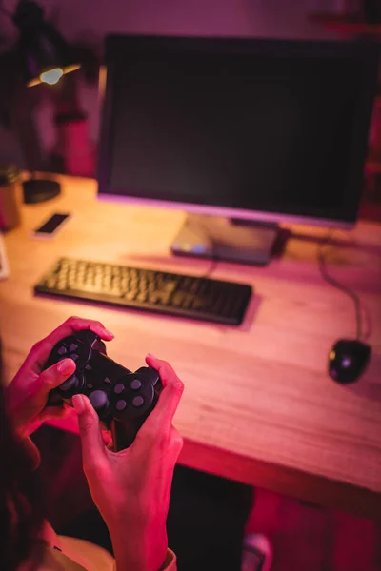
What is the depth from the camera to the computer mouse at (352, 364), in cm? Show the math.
Edges: (346, 338), (346, 384)
True span across the line of sight ≈ 7.5 cm
Span in the image = 384 - 338 = 46 px
Focal length ≈ 510 px
Distance = focal length × true span / span in the image = 510 × 7.5 / 46 = 83.2 cm
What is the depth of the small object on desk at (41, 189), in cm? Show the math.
Edges: (22, 190), (60, 190)
True span across the line of sight ≈ 10.8 cm
Span in the image = 60 - 22 = 38 px
Distance = focal length × true span / span in the image = 510 × 10.8 / 38 = 144.9 cm
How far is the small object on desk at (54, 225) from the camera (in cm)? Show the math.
Edges: (39, 236), (66, 212)
True span across the line of sight ≈ 8.8 cm
Span in the image = √((66 - 39)² + (236 - 212)²) = 36 px
Distance = focal length × true span / span in the image = 510 × 8.8 / 36 = 124.7 cm
